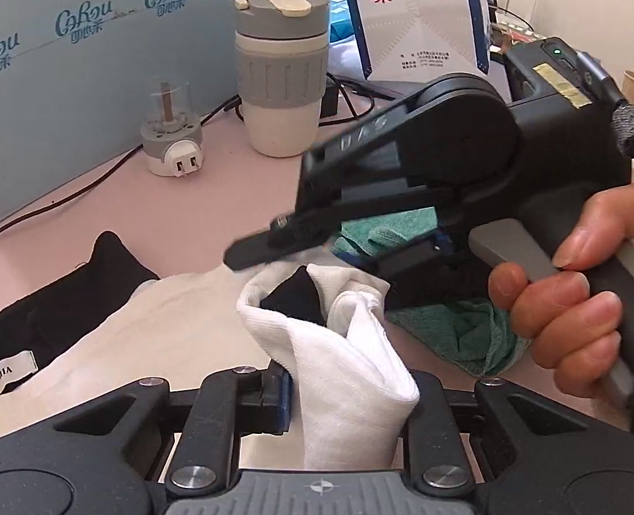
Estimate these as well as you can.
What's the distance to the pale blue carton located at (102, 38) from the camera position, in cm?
It's roughly 31.3 cm from the lens.
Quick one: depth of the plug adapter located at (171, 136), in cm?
35.3 cm or so.
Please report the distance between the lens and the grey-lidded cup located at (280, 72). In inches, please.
Roughly 13.0 in from the viewpoint.
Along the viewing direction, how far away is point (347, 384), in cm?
About 9.4 cm.
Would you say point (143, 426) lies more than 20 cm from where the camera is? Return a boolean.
false
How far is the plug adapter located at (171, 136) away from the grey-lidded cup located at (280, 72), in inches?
Just about 4.4 in.
